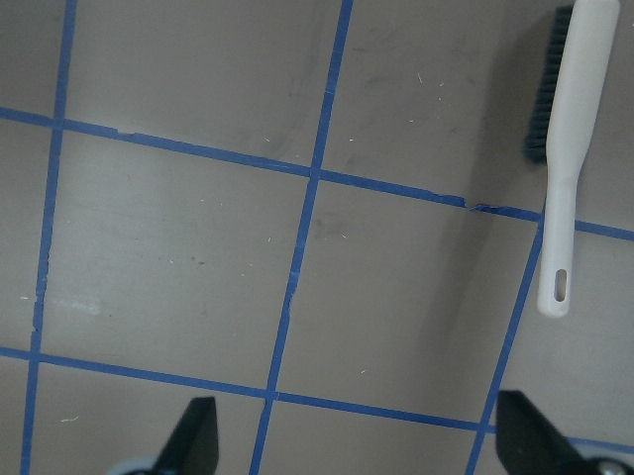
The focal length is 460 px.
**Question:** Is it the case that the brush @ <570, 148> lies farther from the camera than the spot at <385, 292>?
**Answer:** No

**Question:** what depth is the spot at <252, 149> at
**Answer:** Approx. 44.0 cm

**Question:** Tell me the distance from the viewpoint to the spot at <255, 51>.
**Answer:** Approx. 42.3 cm

